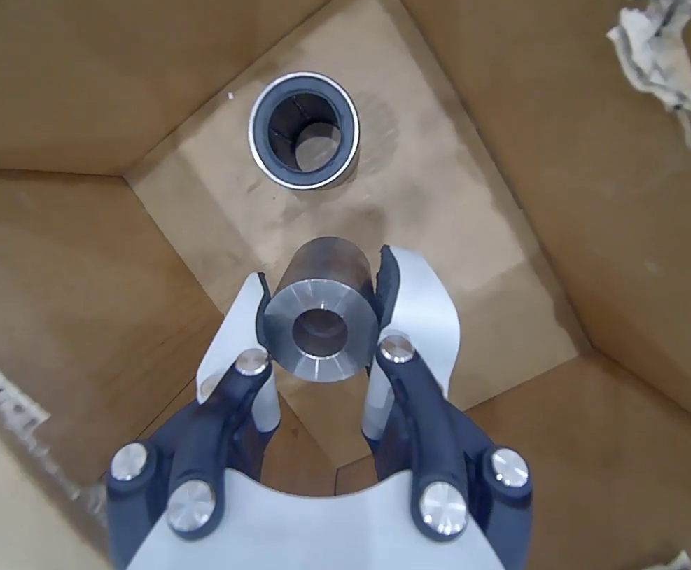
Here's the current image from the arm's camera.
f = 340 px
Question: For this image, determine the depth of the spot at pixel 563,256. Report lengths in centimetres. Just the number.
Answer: 19.8

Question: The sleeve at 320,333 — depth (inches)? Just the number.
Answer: 4.1

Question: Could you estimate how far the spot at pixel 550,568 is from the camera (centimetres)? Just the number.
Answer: 14.0

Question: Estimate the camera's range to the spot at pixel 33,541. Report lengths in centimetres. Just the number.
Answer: 11.4

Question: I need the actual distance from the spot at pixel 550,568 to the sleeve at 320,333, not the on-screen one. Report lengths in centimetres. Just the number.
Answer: 15.1

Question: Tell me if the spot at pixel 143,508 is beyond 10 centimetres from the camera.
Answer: no

